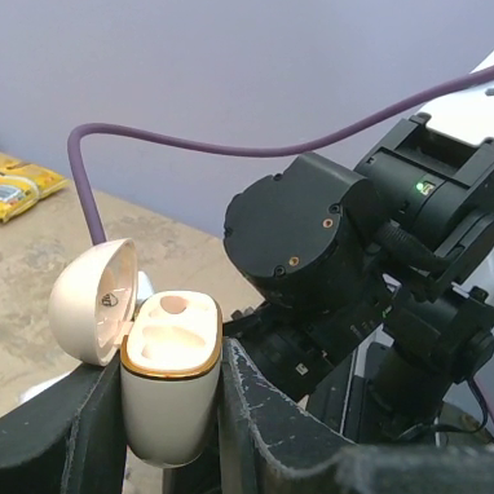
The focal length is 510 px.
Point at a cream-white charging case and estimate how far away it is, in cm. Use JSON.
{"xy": [170, 344], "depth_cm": 11.8}
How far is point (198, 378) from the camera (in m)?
0.109
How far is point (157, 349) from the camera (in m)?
0.115
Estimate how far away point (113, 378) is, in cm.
11.0
